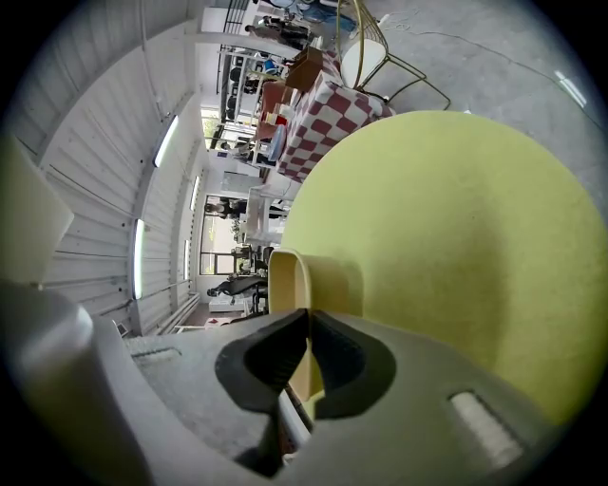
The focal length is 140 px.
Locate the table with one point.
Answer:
(457,237)

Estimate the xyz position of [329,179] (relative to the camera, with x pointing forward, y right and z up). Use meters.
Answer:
(0.229, 0.037, 0.104)

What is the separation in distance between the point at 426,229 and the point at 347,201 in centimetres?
10.9

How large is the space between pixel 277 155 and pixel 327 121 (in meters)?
0.42

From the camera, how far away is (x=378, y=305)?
136 millimetres

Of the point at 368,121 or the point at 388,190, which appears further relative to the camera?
the point at 368,121

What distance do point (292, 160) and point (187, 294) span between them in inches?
233.55

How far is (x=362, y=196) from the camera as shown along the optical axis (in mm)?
164

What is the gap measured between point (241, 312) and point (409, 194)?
5.20m

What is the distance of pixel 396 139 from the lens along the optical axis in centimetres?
11.8

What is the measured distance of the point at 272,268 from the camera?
18.6cm

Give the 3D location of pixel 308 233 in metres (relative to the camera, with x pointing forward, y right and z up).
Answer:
(0.291, 0.002, 0.015)

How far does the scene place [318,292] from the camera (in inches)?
4.53

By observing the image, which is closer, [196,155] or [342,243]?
[342,243]

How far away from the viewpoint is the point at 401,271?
4.64 inches

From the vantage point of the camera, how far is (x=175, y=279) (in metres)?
3.33

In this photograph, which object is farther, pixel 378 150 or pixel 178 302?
pixel 178 302

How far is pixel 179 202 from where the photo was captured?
11.827 ft
